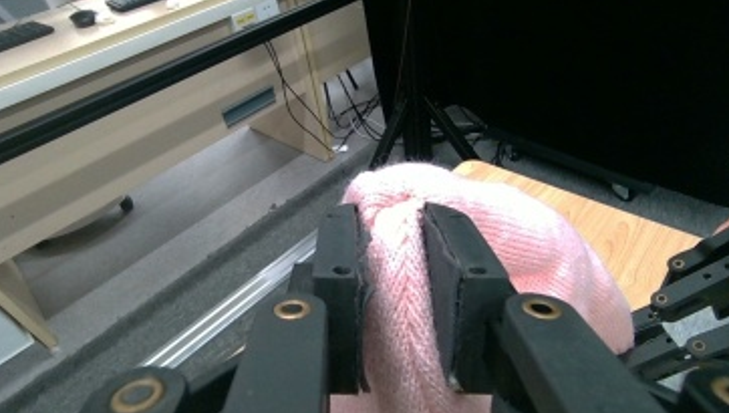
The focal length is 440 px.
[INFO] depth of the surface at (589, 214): 1.9ft
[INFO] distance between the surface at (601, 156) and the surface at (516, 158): 1.1ft
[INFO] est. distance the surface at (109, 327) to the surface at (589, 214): 4.3ft
